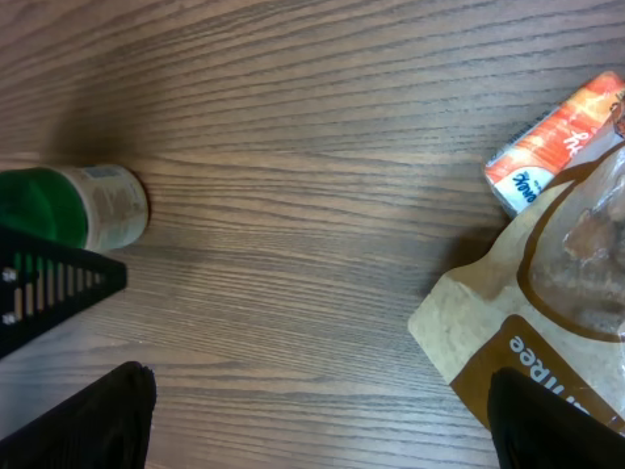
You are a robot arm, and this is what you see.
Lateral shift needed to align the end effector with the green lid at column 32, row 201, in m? Left: 0.180 metres.
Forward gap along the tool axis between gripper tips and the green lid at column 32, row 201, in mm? About 165 millimetres.
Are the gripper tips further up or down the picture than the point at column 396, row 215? Down.
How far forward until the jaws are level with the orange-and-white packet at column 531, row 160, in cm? About 14.5 centimetres.
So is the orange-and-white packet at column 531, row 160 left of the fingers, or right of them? Right.
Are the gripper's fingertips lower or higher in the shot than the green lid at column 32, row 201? Lower.
